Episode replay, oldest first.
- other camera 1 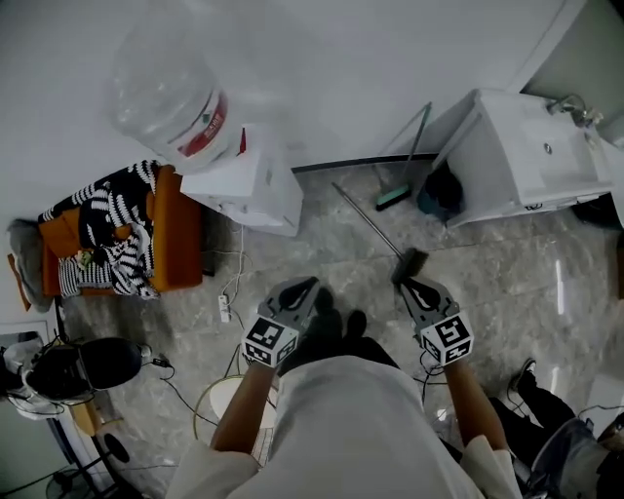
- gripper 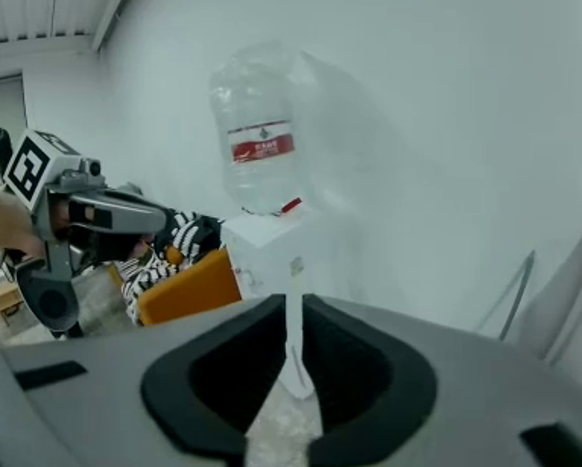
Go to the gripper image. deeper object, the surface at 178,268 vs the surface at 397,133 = The surface at 178,268.
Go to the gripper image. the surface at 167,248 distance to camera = 1.467 metres.
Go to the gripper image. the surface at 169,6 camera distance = 0.924 metres.
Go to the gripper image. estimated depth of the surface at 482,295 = 0.725 metres.
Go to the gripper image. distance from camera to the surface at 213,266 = 1.277 metres.
